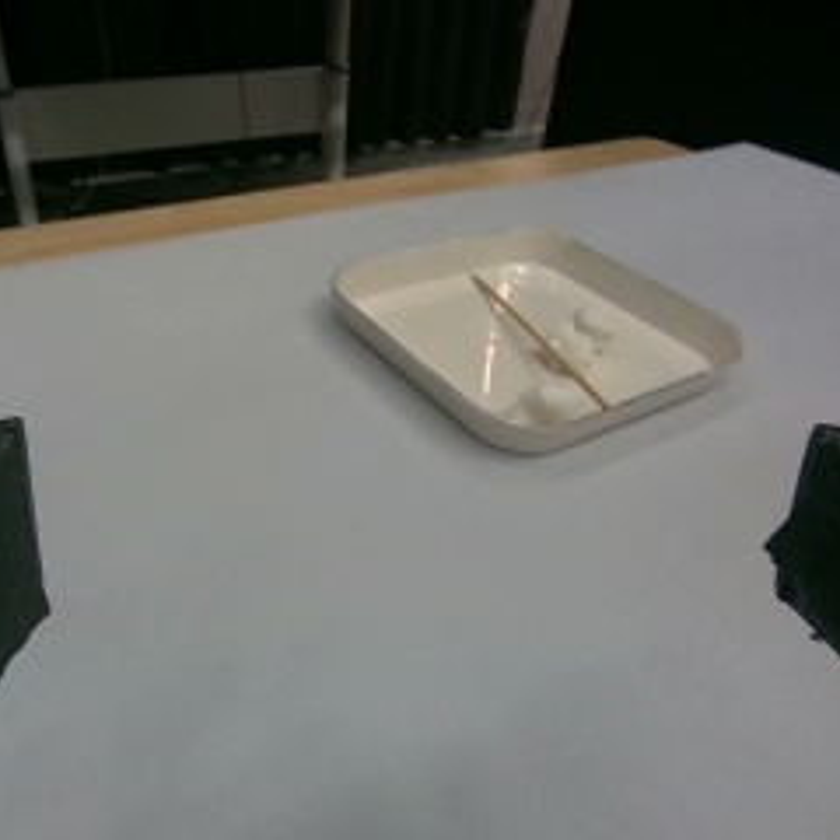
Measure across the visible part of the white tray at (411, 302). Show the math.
Real size ≈ 15.7 cm
Edge pixels: (364, 259), (659, 406)
Apparent size = √((659 − 364)² + (406 − 259)²) = 330 px
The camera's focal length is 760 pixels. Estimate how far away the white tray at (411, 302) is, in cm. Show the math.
Distance = focal length × real size / apparent size = 760 × 15.7 / 330 = 36.2 cm
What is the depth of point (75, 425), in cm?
29.5
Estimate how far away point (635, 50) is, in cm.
131.0
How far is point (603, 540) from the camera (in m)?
0.26
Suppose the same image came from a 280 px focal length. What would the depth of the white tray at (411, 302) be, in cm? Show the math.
Distance = focal length × real size / apparent size = 280 × 15.7 / 330 = 13.3 cm
